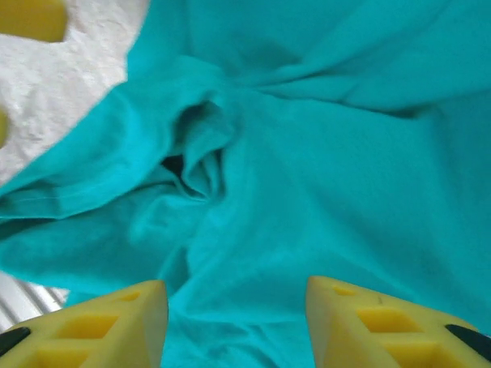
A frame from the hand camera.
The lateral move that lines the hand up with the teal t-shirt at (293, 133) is 2.8cm right.
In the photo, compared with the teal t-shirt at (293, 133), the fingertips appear lower.
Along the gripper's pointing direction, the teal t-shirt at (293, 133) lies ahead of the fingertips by 7.4cm.
